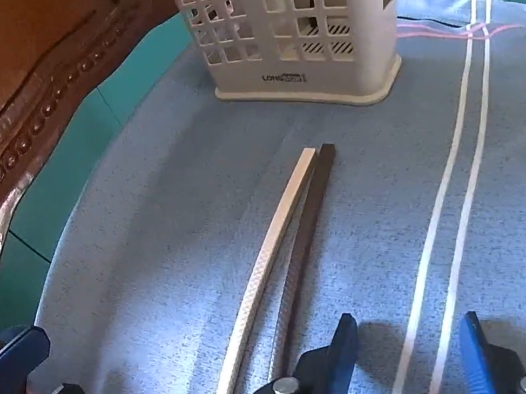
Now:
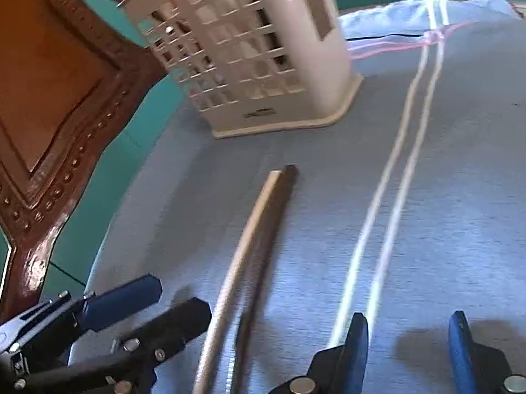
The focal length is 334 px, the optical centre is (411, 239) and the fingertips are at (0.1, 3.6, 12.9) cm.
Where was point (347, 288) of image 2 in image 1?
[416, 299]
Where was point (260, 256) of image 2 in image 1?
[298, 251]
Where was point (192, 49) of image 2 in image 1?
out of view
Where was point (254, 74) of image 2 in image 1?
[297, 31]
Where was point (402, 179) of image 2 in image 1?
[467, 181]
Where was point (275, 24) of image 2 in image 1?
out of view
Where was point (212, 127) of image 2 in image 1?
[216, 86]
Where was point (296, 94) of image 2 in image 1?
[341, 64]
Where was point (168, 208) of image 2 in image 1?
[158, 177]
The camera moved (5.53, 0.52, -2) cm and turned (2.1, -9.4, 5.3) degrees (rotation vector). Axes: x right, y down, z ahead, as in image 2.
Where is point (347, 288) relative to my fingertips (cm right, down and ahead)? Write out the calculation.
Match in image 1: (416, 299)
Lens distortion: small
Without the rotation = (416, 299) rotated by (-2.1, 9.4, -5.3) degrees = (478, 310)
Shift in x = 478 - 347 = 131 px
Pixels from centre = 478 - 411 = 67 px
Depth = (focal length * move right - pixels from centre * move ahead) / shift = (334 * 5.53 - 67 * (-2)) / 131 = (1847.02 - (-134)) / 131 = 1981.02 / 131 = 15.1 cm
Right of the camera = (x - centre x) * depth / focal length = (347 - 411) * 15.1 / 334 = -2.9 cm
Down from the camera = (y - centre y) * depth / focal length = (288 - 239) * 15.1 / 334 = 2.2 cm
Offset = (right, down, depth) - fingertips = (-2.9, 2.2, 15.1) - (0.1, 3.6, 12.9) = (-3.0, -1.4, 2.2) cm
Between the fingers? no
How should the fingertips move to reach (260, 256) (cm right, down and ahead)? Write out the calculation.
Match in image 1: (298, 251)
Lens distortion: too large to triangulate
Depth by eye ≈ 16.6 cm
Right of the camera ≈ -8.1 cm
Down from the camera ≈ 0.9 cm
Offset = (right, down, depth) - fingertips = (-8.1, 0.9, 16.6) - (0.1, 3.6, 12.9) = (-8.2, -2.7, 3.7) cm
Between the fingers? no
